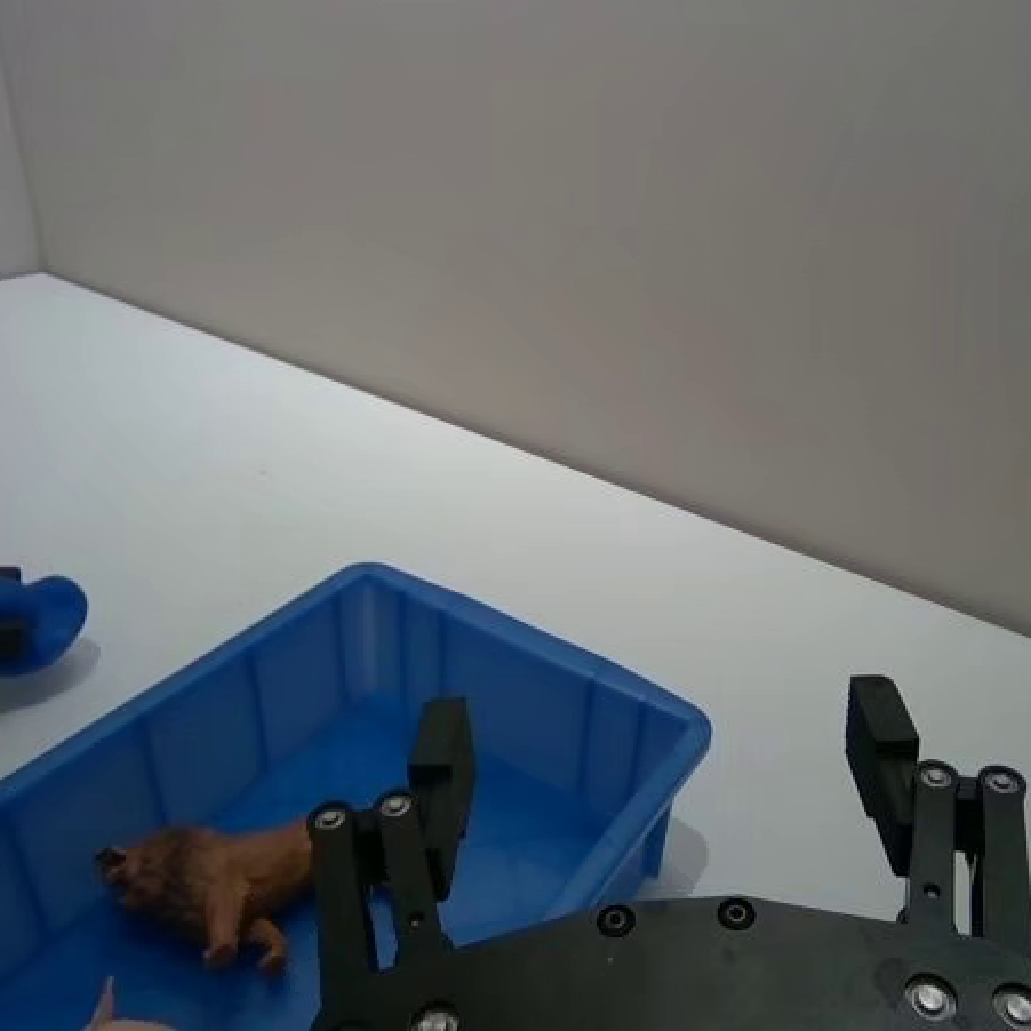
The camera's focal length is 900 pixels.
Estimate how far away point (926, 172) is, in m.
0.466
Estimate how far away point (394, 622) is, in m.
0.400
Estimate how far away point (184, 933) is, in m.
0.303
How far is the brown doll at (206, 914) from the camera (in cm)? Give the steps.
Physical span: about 4.4 cm
Opposite edges: (202, 829), (209, 966)
Span in the image = sqrt((209 - 202)^2 + (966 - 829)^2) = 137 px
Distance from the camera = focal length * physical span / span in the image = 900 * 4.4 / 137 = 28.9 cm
